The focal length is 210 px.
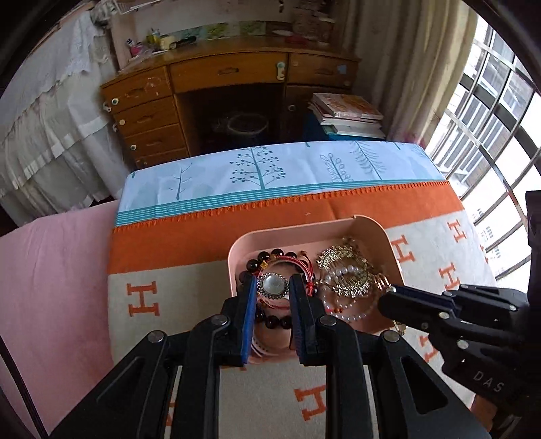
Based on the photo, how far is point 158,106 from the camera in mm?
723

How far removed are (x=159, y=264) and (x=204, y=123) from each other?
1.096 m

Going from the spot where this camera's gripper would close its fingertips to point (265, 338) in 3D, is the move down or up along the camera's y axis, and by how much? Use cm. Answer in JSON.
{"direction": "down", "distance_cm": 8.0}

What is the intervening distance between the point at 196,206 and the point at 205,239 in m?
0.057

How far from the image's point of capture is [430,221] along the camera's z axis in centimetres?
28.1

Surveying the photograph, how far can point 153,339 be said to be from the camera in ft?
0.206

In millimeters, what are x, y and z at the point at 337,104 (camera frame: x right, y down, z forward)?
(253, -466, 646)

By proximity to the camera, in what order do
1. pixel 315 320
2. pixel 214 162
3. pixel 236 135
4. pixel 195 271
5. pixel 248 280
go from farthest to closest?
pixel 236 135 > pixel 214 162 > pixel 195 271 > pixel 248 280 > pixel 315 320

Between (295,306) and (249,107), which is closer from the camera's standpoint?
(295,306)

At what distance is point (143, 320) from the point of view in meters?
0.199

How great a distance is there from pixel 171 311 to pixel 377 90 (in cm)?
102.1

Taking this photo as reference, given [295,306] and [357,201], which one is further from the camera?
[357,201]

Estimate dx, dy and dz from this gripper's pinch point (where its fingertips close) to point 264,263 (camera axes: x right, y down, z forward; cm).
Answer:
(-0.5, 0.3, 9.4)

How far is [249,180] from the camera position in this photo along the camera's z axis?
0.305m

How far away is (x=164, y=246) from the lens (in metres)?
0.248

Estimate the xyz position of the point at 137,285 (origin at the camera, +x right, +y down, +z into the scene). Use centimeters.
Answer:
(-16.7, 7.2, 21.9)

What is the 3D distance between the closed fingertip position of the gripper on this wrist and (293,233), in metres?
0.104

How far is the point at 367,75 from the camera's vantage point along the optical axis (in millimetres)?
680

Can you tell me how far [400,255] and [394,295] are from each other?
0.562ft

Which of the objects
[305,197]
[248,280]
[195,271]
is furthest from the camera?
[305,197]

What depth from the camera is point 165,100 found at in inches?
27.87

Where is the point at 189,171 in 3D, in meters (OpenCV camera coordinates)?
(-0.131, -0.095, 0.315)

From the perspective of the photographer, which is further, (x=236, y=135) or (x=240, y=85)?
(x=236, y=135)

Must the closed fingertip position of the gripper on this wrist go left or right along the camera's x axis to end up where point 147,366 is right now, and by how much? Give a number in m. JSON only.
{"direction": "left", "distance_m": 0.040}

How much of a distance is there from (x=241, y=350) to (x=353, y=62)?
1.066 meters

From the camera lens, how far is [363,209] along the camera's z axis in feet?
0.936

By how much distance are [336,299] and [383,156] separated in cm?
30.6
